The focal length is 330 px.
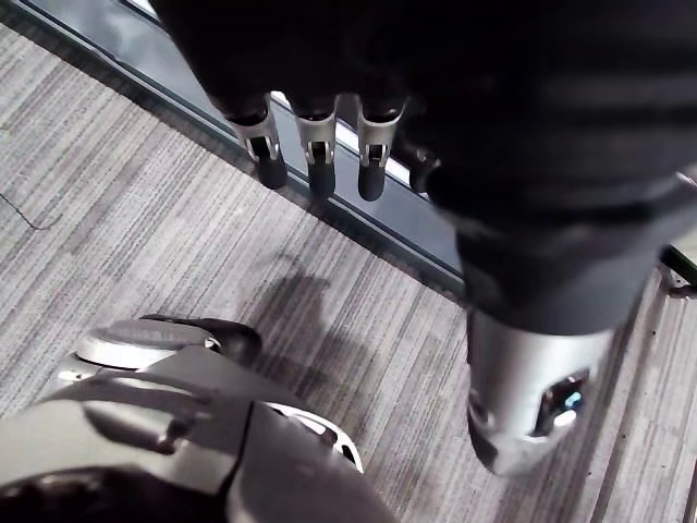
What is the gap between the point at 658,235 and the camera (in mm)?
61

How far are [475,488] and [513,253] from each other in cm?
66.8

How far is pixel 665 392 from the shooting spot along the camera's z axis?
0.716 meters

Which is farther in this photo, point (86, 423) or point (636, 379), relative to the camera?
point (636, 379)

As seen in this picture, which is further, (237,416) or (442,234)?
(442,234)

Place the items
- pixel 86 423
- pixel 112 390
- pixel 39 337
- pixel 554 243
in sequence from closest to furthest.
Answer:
pixel 554 243 → pixel 86 423 → pixel 112 390 → pixel 39 337

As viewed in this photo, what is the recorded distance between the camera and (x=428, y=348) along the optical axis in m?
0.605

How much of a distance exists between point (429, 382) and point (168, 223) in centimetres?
52.2

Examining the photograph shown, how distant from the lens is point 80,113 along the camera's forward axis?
52.5 cm

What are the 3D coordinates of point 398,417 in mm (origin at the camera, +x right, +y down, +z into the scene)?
(69, 254, 573)

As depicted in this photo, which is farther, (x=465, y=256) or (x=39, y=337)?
(x=39, y=337)

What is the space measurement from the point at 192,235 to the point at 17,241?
0.240 meters

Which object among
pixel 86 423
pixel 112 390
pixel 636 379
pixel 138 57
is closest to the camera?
pixel 86 423

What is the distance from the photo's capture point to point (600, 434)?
662 millimetres

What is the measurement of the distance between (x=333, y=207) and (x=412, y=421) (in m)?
0.390

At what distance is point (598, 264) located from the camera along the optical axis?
65 millimetres

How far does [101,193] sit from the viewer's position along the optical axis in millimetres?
519

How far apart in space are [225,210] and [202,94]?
177 millimetres

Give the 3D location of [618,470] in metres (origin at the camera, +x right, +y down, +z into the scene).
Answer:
(0.521, 0.399, 0.659)

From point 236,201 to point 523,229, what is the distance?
567mm

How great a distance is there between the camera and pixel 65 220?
502 mm

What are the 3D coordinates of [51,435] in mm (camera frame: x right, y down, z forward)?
(-135, 72, 144)

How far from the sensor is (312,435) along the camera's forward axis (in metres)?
0.200
